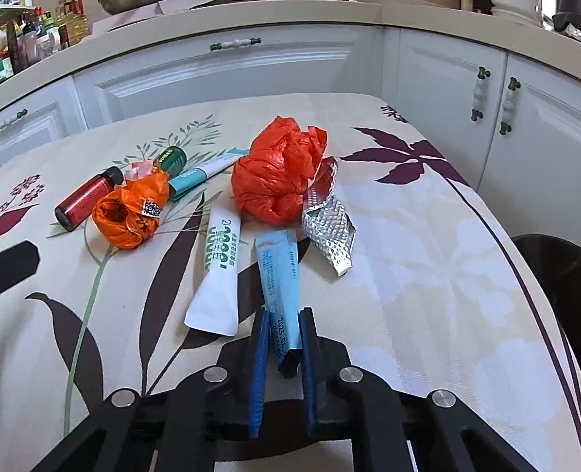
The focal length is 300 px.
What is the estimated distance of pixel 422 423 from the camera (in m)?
0.062

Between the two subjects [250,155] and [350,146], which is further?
[350,146]

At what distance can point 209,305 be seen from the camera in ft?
0.417

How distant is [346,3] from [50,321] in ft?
2.694

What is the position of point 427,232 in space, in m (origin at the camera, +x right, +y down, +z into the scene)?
(0.083, -0.002, 0.170)

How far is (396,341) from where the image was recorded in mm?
118

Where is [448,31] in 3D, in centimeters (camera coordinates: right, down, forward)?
(33.4, -43.4, 46.0)

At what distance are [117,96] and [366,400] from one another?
0.743 metres

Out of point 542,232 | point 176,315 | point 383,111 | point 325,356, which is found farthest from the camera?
point 542,232

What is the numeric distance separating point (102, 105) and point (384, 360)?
0.744 meters

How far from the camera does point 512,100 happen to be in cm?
39.4

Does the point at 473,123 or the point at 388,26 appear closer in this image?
the point at 473,123

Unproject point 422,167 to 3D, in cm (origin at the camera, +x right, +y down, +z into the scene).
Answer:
(11.0, -5.7, 22.9)

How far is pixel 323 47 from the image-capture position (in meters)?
0.652

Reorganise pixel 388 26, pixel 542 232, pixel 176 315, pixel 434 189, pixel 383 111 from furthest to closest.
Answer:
pixel 388 26
pixel 542 232
pixel 383 111
pixel 434 189
pixel 176 315

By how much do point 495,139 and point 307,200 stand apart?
1.754 feet

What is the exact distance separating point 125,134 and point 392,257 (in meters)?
0.377

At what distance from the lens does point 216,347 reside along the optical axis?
0.121 meters

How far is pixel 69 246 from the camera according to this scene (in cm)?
17.9

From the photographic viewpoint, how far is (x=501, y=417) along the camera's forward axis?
0.083m

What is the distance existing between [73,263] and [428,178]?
268 millimetres

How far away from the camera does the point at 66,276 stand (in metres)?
0.155

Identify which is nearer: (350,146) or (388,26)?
(350,146)
